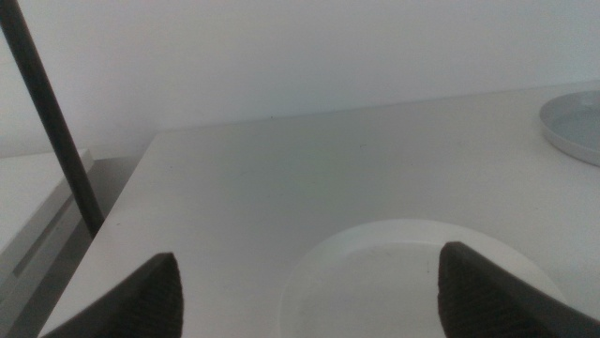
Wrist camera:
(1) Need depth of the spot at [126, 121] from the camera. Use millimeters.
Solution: about 658 millimeters
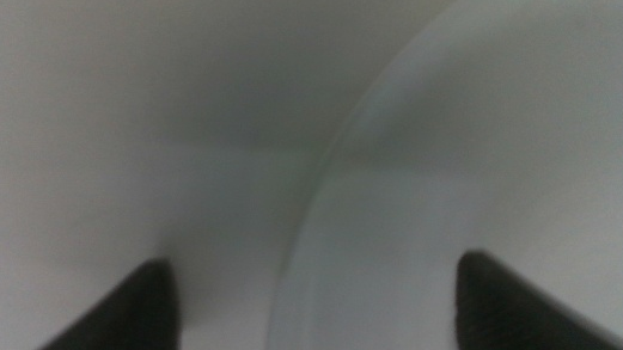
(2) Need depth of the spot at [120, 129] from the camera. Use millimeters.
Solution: about 113 millimeters
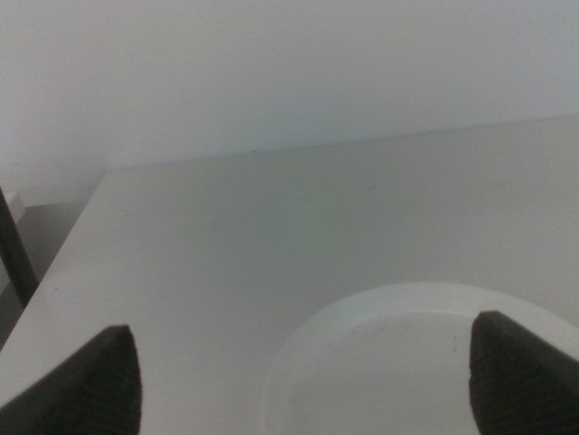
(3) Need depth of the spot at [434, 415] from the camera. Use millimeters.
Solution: about 290 millimeters
